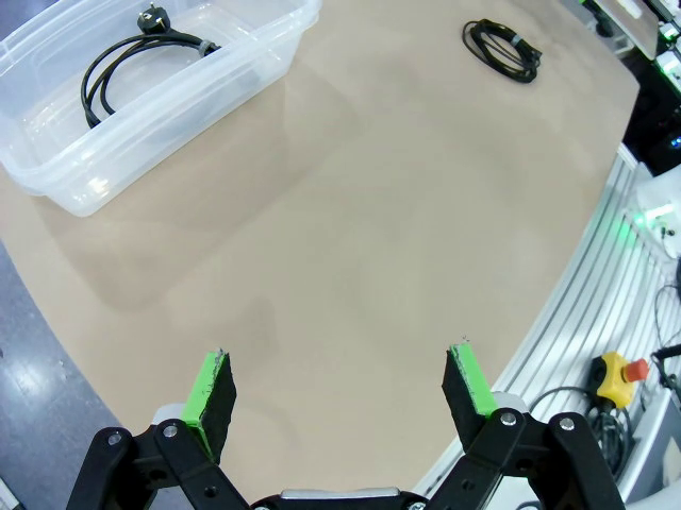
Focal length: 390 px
**Need depth of point (438, 387) from the camera.
(1) 345 mm (2) 2953 mm (3) 1444 mm (4) 706 mm**
1

**What's the spatial distance between point (431, 258) and point (459, 136)?
(1) 375 mm (2) 175 mm**
2

**Depth order question: does point (459, 136) come after point (496, 19) going away from the camera?
(1) No (2) Yes**
1

